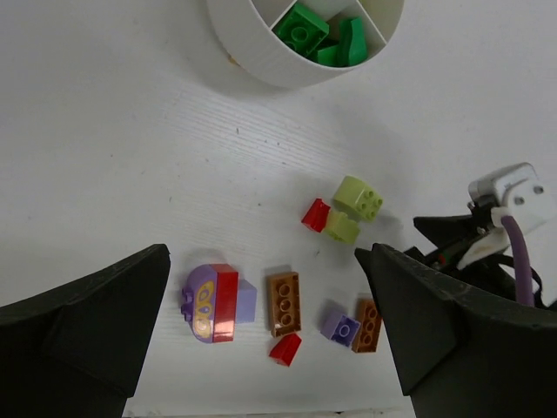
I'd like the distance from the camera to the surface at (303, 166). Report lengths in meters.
~0.355 m

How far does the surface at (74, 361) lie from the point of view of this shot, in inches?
~3.3 in

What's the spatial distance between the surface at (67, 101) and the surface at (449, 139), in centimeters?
~43.2 cm

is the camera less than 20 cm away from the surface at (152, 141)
no

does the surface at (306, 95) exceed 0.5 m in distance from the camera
no

